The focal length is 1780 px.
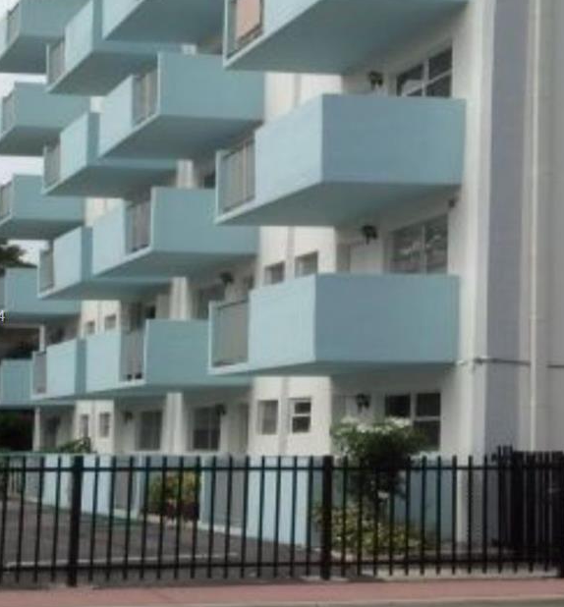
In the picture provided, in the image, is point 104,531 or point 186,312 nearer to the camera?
point 104,531

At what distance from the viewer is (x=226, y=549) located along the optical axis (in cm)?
1891

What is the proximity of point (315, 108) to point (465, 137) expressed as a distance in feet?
6.97

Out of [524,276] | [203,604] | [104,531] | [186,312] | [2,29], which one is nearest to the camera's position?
[203,604]

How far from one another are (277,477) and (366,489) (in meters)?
3.10

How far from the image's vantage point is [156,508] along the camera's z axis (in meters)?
32.9

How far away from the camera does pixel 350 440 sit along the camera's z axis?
22876 millimetres

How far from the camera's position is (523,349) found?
23624mm

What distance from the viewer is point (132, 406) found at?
41989 mm

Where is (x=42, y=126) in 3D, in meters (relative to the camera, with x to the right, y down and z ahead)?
(-6.55, -4.86, 49.06)

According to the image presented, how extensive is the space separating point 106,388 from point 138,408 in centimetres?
323

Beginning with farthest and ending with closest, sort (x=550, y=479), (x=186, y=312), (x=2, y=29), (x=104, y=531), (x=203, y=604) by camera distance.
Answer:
(x=2, y=29) → (x=186, y=312) → (x=104, y=531) → (x=550, y=479) → (x=203, y=604)

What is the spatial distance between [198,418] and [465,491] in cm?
1416

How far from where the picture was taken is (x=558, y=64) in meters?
24.2

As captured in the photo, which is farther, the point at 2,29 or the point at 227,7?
the point at 2,29

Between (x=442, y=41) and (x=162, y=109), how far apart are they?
8.35 meters

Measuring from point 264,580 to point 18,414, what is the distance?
155 feet

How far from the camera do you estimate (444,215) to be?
990 inches

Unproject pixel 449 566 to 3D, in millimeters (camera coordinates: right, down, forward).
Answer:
(1920, 3013, 20331)

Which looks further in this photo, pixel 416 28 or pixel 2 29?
pixel 2 29

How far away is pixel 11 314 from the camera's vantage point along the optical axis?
1996 inches

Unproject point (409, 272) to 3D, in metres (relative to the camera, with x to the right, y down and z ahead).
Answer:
(1.90, -0.46, 26.60)

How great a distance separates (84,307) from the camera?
162 ft
